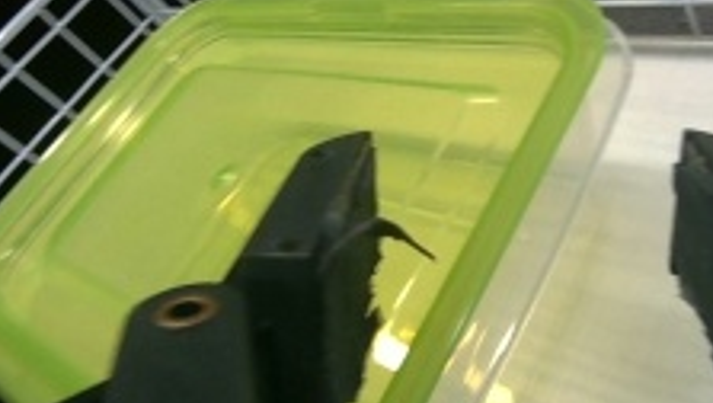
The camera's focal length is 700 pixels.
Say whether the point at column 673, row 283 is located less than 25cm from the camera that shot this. yes
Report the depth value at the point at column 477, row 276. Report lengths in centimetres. 9.7cm from the camera.
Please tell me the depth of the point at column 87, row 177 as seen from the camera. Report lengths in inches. Its depth is about 7.9in.
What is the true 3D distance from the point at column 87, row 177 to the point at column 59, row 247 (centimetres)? About 2.1cm apart.
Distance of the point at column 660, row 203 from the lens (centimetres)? Roughly 14.2cm.
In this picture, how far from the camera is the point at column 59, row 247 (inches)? The camera is 7.4in from the point at column 59, row 247.
